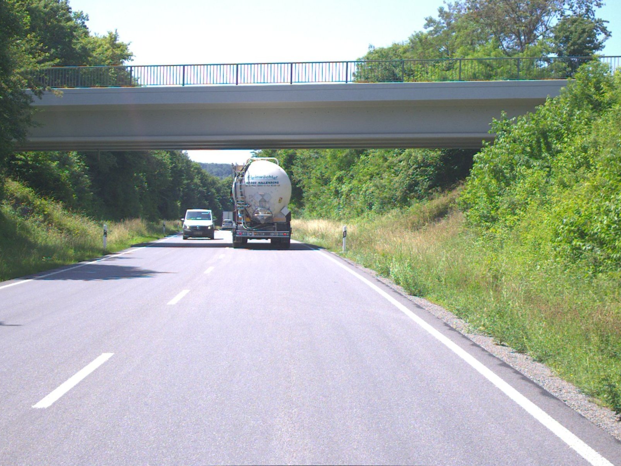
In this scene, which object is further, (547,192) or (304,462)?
(547,192)

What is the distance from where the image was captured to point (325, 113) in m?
60.9

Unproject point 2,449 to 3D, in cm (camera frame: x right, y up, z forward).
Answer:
(-197, -137, 849)

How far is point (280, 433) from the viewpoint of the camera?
9.15 metres

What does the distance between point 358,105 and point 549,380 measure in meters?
48.4

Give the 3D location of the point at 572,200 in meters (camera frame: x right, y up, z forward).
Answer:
(7.82, 0.96, 39.74)

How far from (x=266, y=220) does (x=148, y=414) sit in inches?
1896

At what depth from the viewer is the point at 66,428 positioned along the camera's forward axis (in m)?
9.35

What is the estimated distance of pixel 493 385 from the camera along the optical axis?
38.4ft

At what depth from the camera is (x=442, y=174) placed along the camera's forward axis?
72289 mm

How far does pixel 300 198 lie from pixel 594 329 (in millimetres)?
40812

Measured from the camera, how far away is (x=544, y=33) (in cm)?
7865

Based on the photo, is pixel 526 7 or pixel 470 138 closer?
pixel 470 138

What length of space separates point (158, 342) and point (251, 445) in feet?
22.6

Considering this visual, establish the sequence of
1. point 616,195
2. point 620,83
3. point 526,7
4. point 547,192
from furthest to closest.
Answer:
point 526,7 → point 620,83 → point 547,192 → point 616,195

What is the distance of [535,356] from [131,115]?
4961cm

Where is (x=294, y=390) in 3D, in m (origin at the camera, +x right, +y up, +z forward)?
(-0.14, -1.34, 11.36)

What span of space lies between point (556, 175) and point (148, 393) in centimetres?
3297

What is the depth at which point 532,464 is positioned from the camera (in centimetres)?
808

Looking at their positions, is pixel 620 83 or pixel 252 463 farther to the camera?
pixel 620 83

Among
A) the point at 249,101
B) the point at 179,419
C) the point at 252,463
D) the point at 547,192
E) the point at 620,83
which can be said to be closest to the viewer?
the point at 252,463

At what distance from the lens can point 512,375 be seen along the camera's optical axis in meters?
12.5

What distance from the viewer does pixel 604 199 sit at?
1270 inches
